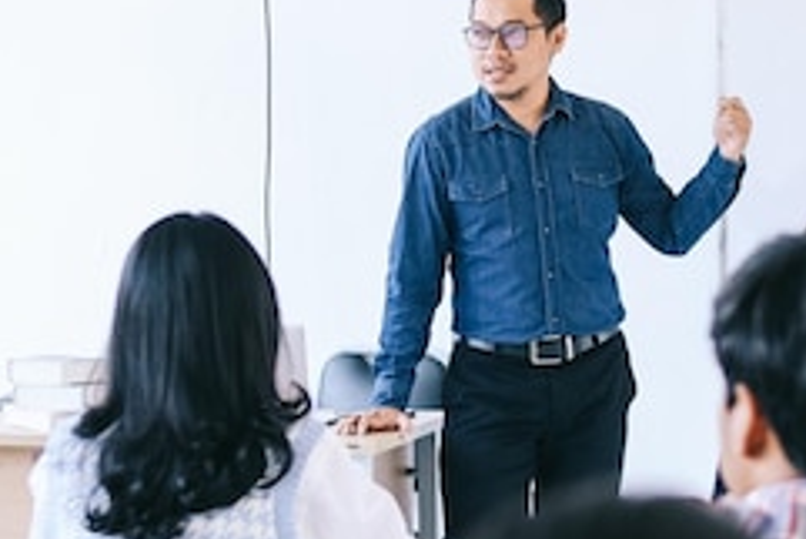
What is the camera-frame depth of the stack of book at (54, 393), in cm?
462.5
